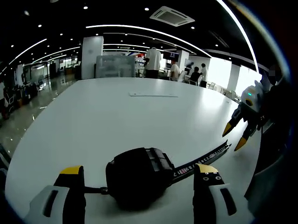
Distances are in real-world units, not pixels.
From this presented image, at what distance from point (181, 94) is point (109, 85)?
0.489m

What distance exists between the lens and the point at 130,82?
0.728 meters

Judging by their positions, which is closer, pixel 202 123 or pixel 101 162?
pixel 101 162

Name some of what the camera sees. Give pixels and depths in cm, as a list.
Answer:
- blade [202,160]: 18.4 cm
- case [139,174]: 7.5 cm

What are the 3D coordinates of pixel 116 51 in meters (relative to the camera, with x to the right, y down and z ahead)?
(-1.679, -3.971, 4.829)

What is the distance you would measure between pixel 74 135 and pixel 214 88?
5.893m

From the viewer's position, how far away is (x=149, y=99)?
1.491 ft

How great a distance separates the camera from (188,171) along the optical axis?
16.0 centimetres

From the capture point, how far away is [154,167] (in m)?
0.079

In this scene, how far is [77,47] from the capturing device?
3504 mm

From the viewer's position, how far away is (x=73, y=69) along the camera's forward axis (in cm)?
361.8

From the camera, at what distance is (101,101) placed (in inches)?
15.13

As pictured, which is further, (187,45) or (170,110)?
(187,45)

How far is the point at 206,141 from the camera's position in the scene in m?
0.243

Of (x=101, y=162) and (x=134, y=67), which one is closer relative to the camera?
(x=101, y=162)

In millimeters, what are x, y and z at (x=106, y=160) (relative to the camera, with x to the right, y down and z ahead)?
(-73, 82, 164)

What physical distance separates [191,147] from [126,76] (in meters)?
1.038

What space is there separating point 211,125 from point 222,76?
568.5 cm
